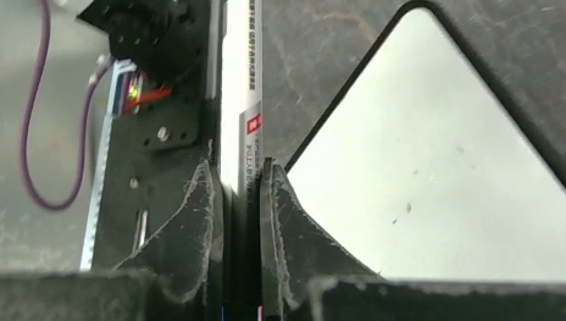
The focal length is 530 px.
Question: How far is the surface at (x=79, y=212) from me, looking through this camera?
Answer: ~50.2 centimetres

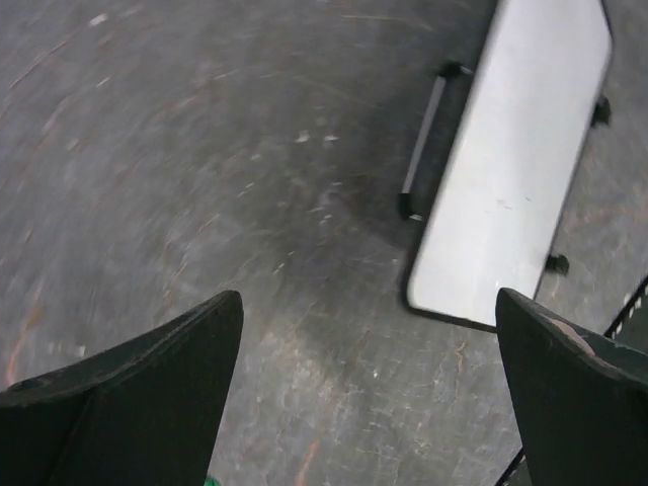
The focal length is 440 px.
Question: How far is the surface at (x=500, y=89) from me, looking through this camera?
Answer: ~26.8 centimetres

